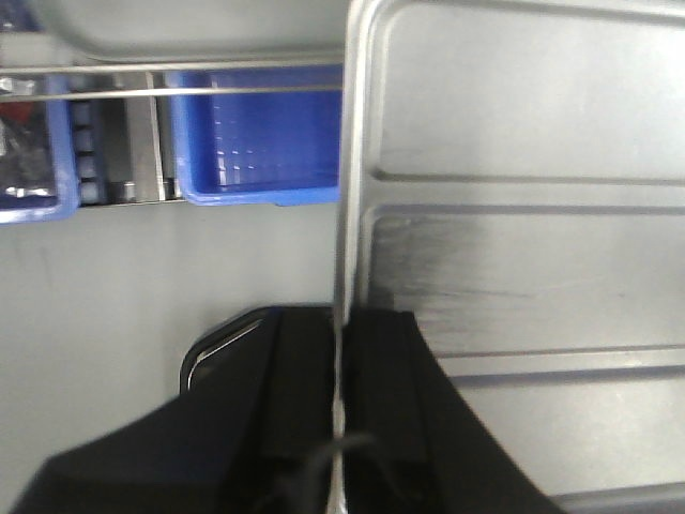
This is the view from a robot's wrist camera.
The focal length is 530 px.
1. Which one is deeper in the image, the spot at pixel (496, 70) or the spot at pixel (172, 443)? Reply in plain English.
Comparing how far the spot at pixel (172, 443) and the spot at pixel (496, 70) are from the camera, the farther is the spot at pixel (496, 70).
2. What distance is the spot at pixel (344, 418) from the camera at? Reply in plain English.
The spot at pixel (344, 418) sits 94 millimetres from the camera.
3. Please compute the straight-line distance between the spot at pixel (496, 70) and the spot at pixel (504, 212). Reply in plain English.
Straight-line distance, the spot at pixel (496, 70) to the spot at pixel (504, 212): 35 millimetres.
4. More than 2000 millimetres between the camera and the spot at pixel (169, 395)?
No.
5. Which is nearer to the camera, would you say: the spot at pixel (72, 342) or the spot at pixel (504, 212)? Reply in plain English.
Of the spot at pixel (72, 342) and the spot at pixel (504, 212), nearest the camera position is the spot at pixel (504, 212).
